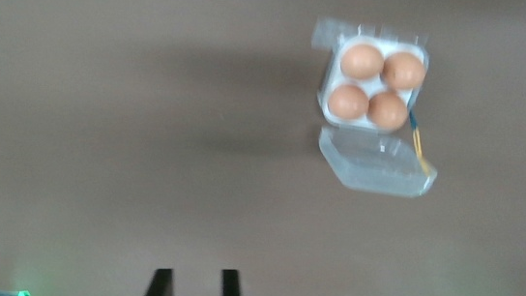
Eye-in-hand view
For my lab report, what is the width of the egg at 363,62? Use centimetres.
Close to 4.4 cm.
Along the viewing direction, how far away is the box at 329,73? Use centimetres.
Maybe 43.7 cm.
